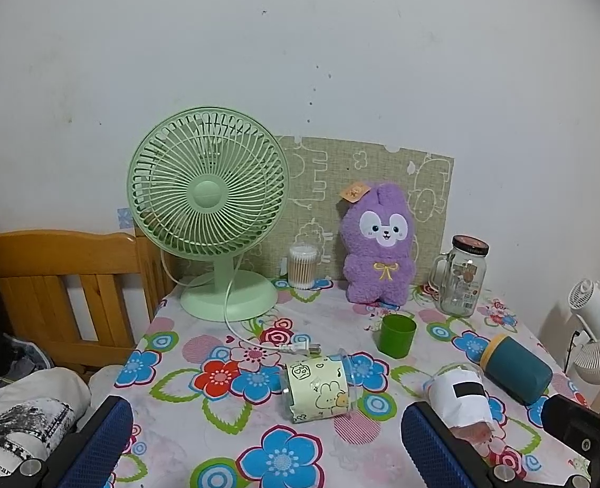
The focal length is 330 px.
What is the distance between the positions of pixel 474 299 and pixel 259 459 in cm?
47.3

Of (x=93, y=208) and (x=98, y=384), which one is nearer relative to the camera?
(x=98, y=384)

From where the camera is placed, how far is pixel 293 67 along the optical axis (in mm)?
551

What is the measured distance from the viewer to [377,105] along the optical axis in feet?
1.912

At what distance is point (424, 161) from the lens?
0.620 meters

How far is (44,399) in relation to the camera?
39.1 cm

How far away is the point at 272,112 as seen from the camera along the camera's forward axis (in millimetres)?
577

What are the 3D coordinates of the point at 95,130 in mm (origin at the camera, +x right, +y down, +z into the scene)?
(-406, -258, 548)

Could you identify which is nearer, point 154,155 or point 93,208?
point 154,155

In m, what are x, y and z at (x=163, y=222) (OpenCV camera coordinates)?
(-0.182, -0.034, 0.412)

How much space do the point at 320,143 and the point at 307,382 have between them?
447 mm

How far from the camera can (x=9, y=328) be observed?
24.37 inches

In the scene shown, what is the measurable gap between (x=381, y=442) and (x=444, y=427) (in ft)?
0.852

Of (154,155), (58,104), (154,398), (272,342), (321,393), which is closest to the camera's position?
(321,393)

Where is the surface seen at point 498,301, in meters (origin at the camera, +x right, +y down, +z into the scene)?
(0.462, 0.109, 0.639)

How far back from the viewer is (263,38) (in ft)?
1.728

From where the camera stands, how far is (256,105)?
570 mm

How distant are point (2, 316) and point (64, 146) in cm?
51.2

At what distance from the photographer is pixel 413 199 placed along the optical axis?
25.31 inches

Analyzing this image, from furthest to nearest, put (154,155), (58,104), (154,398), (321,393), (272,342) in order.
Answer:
(58,104) > (272,342) > (154,155) > (154,398) > (321,393)

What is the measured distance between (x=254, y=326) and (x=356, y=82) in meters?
0.486

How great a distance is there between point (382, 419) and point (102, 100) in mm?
734
